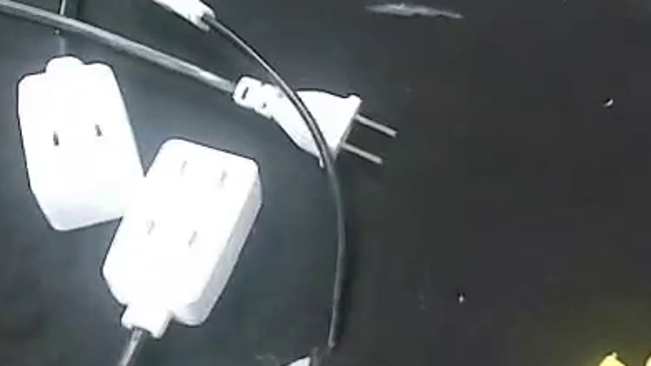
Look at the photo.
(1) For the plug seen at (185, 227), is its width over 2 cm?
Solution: Yes.
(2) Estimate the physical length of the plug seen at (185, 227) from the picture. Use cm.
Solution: 5.5 cm.
